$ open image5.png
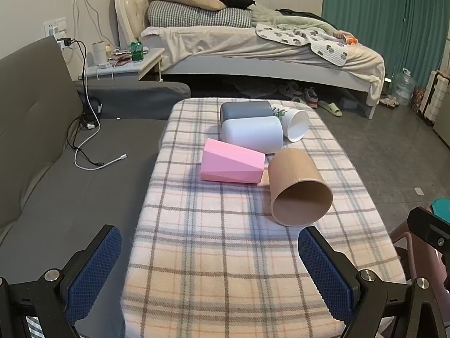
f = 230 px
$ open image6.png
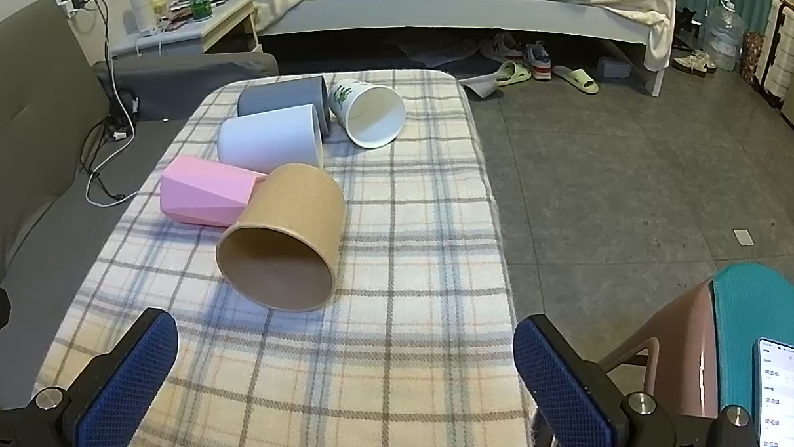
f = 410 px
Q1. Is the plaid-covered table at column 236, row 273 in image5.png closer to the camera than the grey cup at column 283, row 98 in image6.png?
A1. Yep.

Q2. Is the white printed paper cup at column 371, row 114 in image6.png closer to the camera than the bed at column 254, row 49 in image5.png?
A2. Yep.

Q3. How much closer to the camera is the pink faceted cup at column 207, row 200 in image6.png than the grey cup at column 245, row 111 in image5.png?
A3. 8.9 cm.

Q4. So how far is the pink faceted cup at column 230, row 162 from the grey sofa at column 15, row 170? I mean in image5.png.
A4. 68.8 cm.

